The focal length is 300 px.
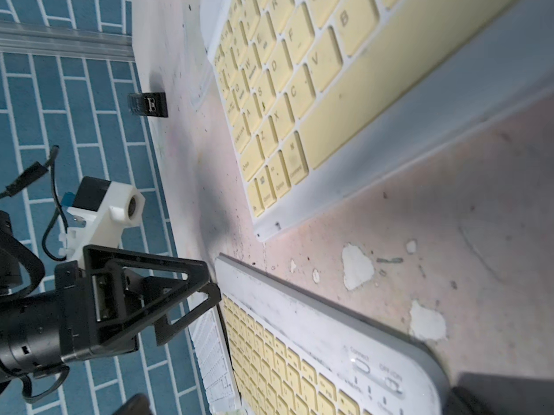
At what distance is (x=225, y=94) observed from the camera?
0.195 meters

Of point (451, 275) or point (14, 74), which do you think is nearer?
point (451, 275)

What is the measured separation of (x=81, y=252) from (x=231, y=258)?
115 mm

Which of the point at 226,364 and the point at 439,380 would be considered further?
the point at 226,364

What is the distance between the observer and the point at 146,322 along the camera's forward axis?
0.212 m

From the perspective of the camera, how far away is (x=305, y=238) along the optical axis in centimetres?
15.6

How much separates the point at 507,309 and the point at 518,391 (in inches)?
0.82

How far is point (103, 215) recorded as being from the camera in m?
0.240

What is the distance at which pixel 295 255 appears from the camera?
0.167 m

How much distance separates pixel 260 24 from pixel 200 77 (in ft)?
0.474

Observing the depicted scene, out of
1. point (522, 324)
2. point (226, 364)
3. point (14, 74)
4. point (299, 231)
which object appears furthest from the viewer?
point (14, 74)

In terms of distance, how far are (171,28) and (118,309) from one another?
0.274 meters

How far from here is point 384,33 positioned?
0.087 metres

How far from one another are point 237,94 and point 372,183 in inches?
4.18

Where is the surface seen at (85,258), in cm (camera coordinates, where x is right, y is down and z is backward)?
(-12.0, 3.1, -19.0)

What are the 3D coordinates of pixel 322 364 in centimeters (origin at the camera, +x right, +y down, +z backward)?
(2.4, 7.8, -15.0)

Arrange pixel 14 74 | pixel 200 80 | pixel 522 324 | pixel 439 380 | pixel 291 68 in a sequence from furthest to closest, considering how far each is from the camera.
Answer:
pixel 14 74, pixel 200 80, pixel 291 68, pixel 439 380, pixel 522 324

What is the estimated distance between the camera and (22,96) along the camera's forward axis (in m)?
0.564

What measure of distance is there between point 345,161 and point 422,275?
0.045 metres

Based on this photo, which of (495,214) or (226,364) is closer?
(495,214)

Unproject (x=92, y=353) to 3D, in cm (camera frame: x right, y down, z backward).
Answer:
(-11.5, 8.6, -18.4)

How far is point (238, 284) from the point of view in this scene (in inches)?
10.26

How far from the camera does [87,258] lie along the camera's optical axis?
19.1cm
